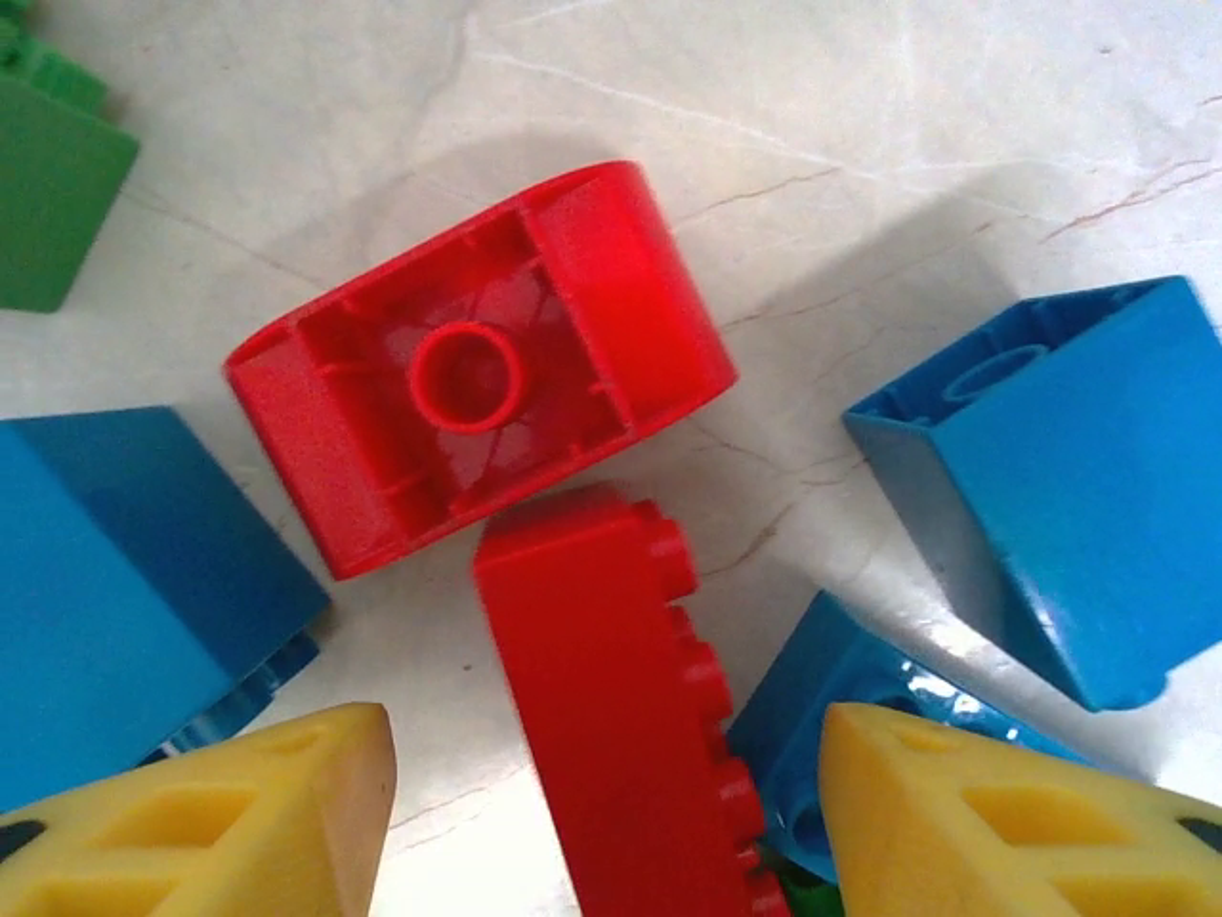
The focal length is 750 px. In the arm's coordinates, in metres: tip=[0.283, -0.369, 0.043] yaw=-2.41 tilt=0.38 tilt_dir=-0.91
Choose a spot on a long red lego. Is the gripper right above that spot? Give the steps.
Long red lego: at (611, 688)
Going straight down, the gripper lands at: (606, 744)
Gap right in the image ≈ 0.000 m
Gap up in the image ≈ 0.009 m
Image right, in the arm's axes = (cos(yaw), sin(yaw)) = (cos(-2.41), sin(-2.41)) = (-0.744, -0.668)
Image up, in the arm's axes = (-sin(yaw), cos(yaw)) = (0.668, -0.744)
Move = gap right × image right + gap up × image up = 0.000 × (-0.744, -0.668) + 0.009 × (0.668, -0.744) = (0.006, -0.007) m
Goal = tip + move = (0.283, -0.369) + (0.006, -0.007) = (0.289, -0.376) m
Distance to move = √(0.006² + (-0.007)²) = 0.009 m
Lined up (within 0.02 m)? 0.009 < 0.02, so yes
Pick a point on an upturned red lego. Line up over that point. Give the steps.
Upturned red lego: at (480, 363)
Going straight down, the gripper lands at: (606, 744)
Gap right in the image ≈ -0.015 m
Gap up in the image ≈ 0.047 m
Image right, in the arm's axes = (cos(yaw), sin(yaw)) = (cos(-2.41), sin(-2.41)) = (-0.744, -0.668)
Image up, in the arm's axes = (-sin(yaw), cos(yaw)) = (0.668, -0.744)
Move = gap right × image right + gap up × image up = -0.015 × (-0.744, -0.668) + 0.047 × (0.668, -0.744) = (0.043, -0.025) m
Goal = tip + move = (0.283, -0.369) + (0.043, -0.025) = (0.326, -0.394) m
Distance to move = √(0.043² + (-0.025)²) = 0.050 m
Lined up already (within 0.02 m)? 0.050 ≥ 0.02, so no
